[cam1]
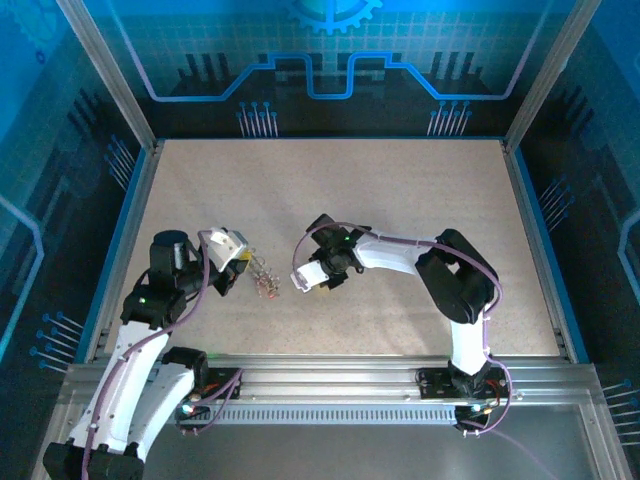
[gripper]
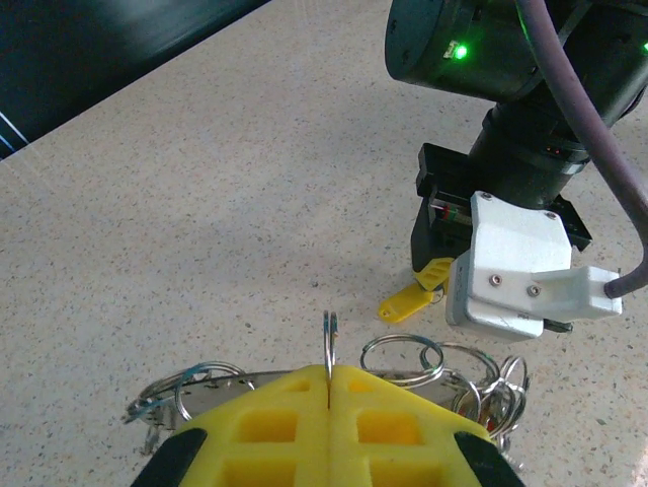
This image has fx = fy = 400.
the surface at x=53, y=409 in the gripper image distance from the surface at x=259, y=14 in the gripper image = 59.8 cm
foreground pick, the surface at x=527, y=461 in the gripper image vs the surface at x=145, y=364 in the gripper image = the surface at x=527, y=461 in the gripper image
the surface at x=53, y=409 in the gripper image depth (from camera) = 29.9 cm
